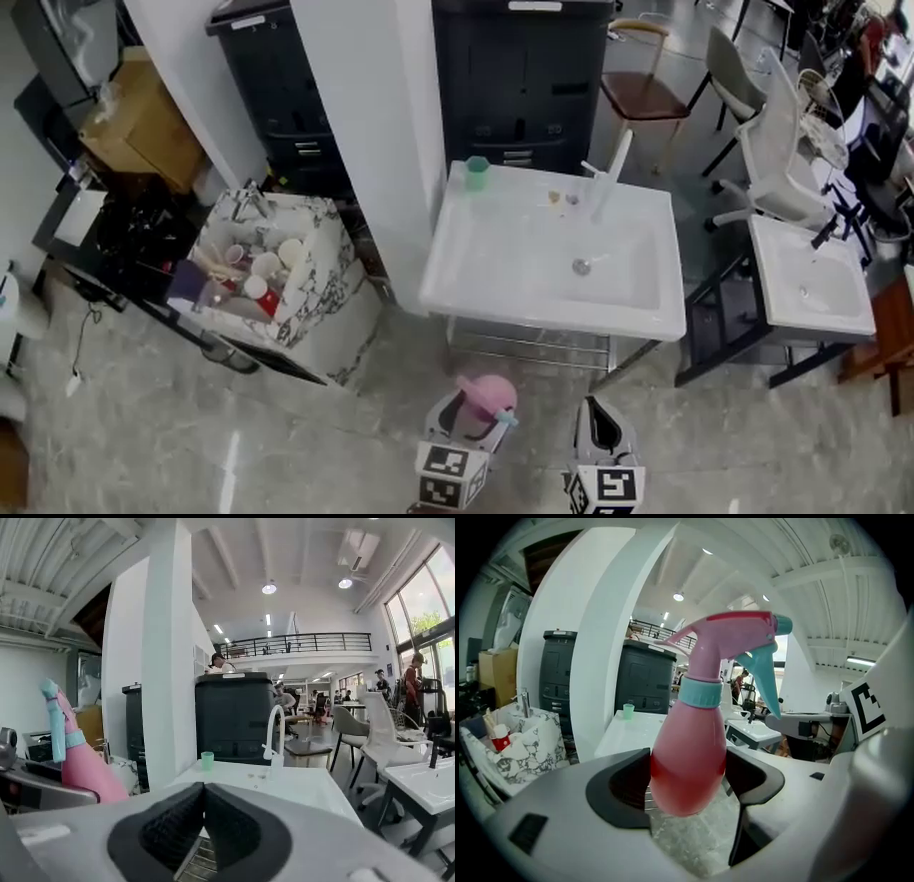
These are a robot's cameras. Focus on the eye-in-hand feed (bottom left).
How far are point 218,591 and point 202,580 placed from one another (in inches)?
30.00

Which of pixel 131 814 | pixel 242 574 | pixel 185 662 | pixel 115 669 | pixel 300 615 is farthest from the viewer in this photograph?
pixel 300 615

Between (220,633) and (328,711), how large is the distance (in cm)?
554.3

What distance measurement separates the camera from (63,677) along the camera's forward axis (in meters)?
1.772

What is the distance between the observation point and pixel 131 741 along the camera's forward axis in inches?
45.10

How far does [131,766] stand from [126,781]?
3.74 inches

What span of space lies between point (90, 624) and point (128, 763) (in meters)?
2.773

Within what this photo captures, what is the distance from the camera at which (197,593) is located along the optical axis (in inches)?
217.13

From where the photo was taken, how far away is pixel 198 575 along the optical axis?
485.1 centimetres

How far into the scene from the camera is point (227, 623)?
6393 millimetres

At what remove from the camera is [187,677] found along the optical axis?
842mm

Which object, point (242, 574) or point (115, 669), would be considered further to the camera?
point (242, 574)

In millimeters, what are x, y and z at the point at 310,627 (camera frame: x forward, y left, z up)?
(5708, -3453, 2951)

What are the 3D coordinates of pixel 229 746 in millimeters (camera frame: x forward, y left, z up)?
(949, -18, -299)

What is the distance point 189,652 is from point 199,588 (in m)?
6.053

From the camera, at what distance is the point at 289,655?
5872mm

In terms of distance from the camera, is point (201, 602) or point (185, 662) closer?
point (185, 662)

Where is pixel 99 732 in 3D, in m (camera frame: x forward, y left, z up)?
(1.166, 1.281, -0.320)

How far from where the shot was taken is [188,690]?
85.1 cm

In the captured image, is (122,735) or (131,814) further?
(122,735)

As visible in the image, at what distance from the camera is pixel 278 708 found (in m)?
0.592

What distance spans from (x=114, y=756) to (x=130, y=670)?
998 mm

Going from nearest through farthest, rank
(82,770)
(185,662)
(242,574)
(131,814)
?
(131,814), (82,770), (185,662), (242,574)
